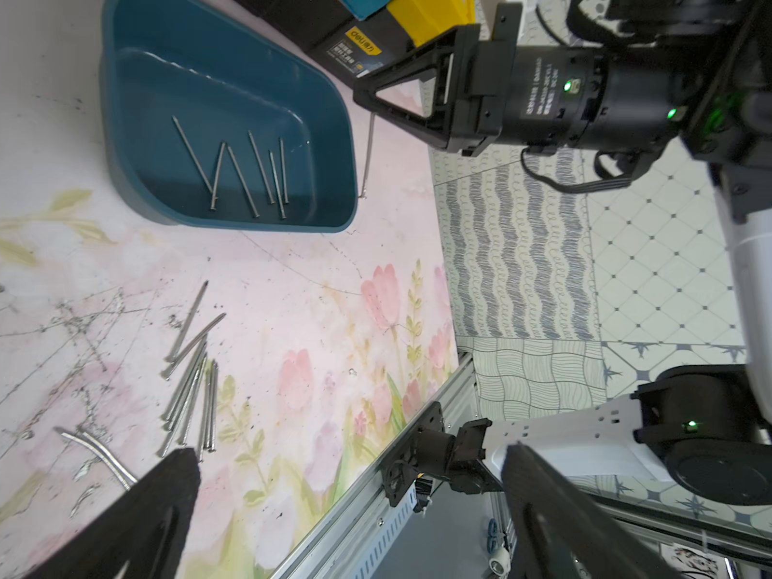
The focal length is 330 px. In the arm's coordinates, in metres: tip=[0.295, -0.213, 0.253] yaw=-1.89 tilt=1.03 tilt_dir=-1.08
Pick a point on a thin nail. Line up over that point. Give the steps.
Thin nail: pixel (229, 145)
Where the gripper would land: (118, 396)
Offset right in the image ≈ 0.067 m
Offset up in the image ≈ 0.224 m
Image right, in the arm's axes = (cos(yaw), sin(yaw)) = (cos(-1.89), sin(-1.89)) = (-0.314, -0.949)
Image up, in the arm's axes = (-sin(yaw), cos(yaw)) = (0.949, -0.314)
Move = offset right × image right + offset up × image up = 0.067 × (-0.314, -0.949) + 0.224 × (0.949, -0.314) = (0.192, -0.134) m
Target = tip + move = (0.295, -0.213) + (0.192, -0.134) = (0.487, -0.347) m
Distance to move = √(0.192² + (-0.134)²) = 0.234 m
Already lined up (within 0.02 m)? 0.234 ≥ 0.02, so no
